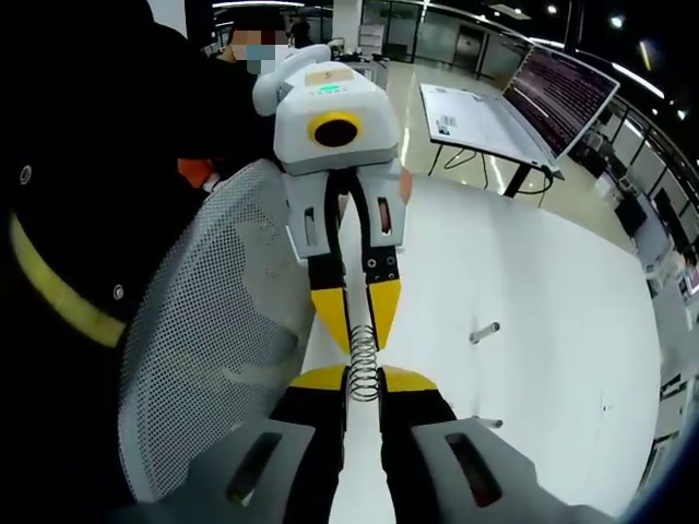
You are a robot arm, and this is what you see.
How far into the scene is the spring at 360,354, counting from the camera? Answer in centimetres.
13.8
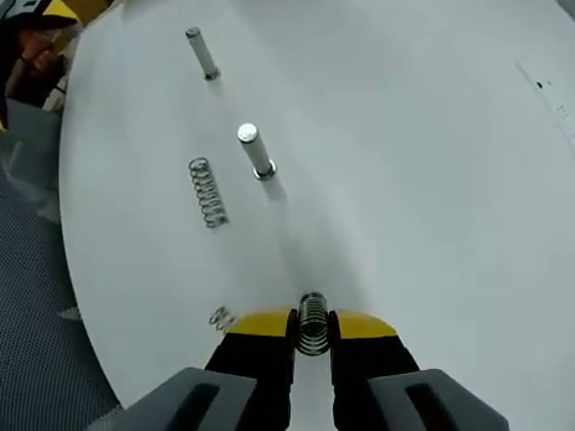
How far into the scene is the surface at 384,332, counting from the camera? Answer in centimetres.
8.7
